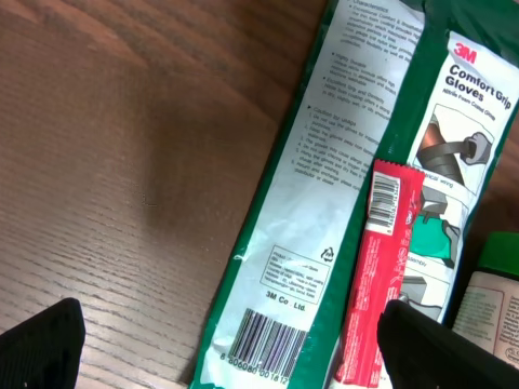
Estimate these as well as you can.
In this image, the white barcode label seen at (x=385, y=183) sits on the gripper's right.
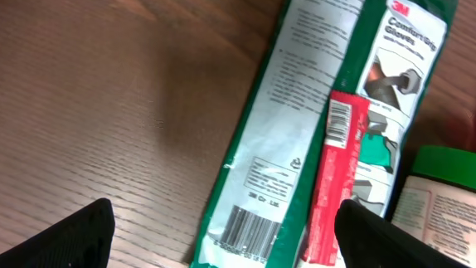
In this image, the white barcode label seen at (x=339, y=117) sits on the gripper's right.
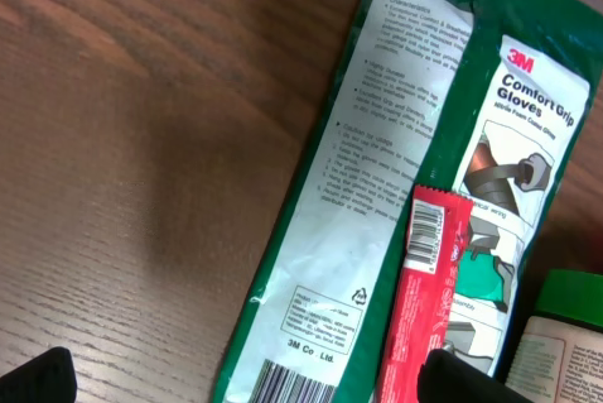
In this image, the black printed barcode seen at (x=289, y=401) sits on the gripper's right.
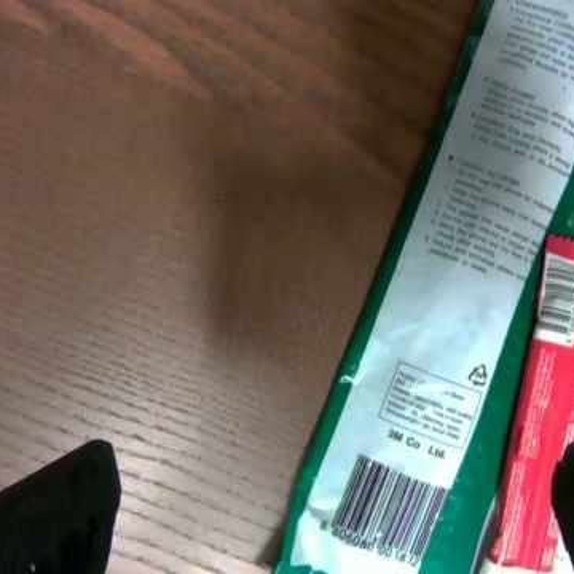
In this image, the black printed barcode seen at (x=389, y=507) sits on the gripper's right.
